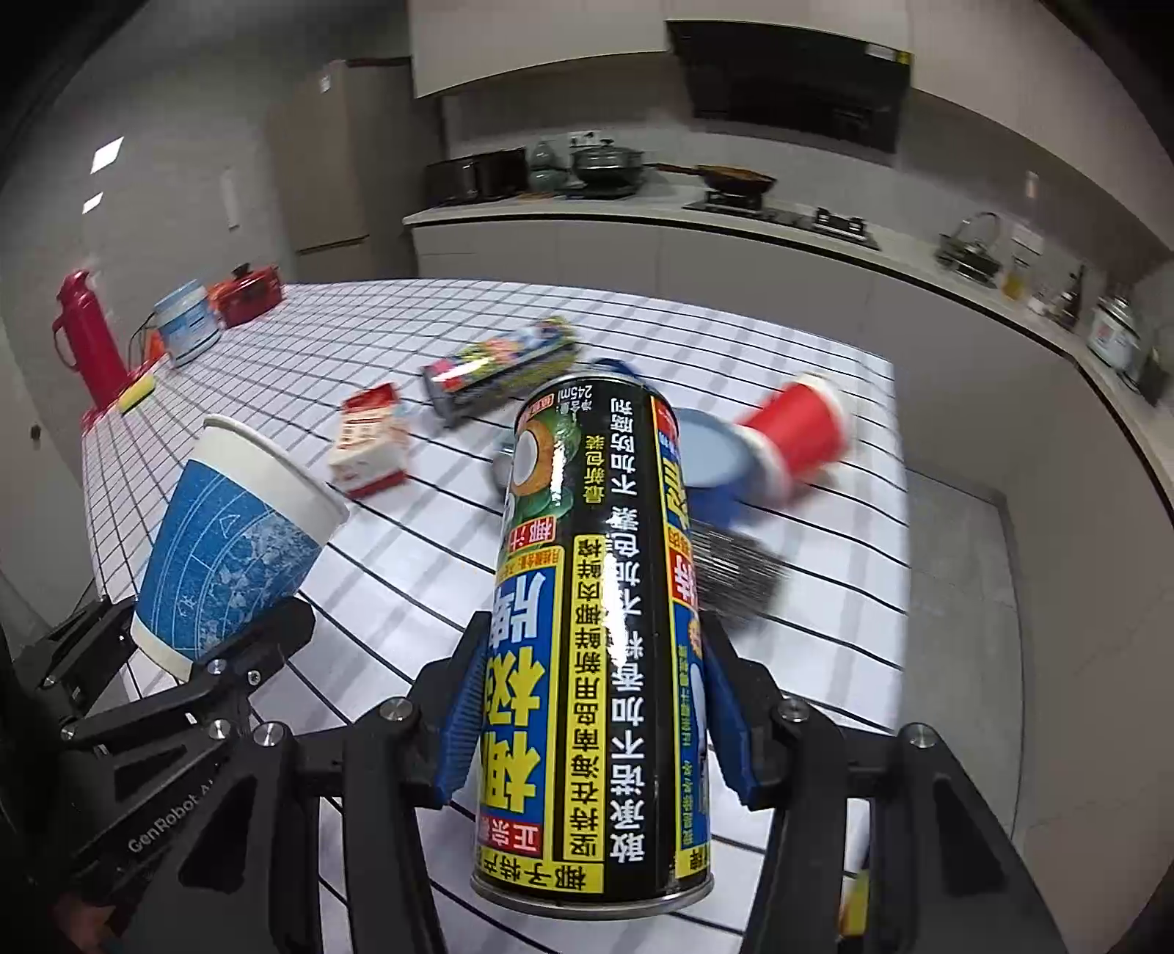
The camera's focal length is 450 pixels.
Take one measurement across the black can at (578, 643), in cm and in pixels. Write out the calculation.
True span ≈ 4.6 cm
Edge pixels: (489, 642), (701, 645)
Span in pixels = √((701 - 489)² + (645 - 642)²) = 212 px
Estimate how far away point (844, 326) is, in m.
1.292
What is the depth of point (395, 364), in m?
0.437
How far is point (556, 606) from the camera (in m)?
0.088
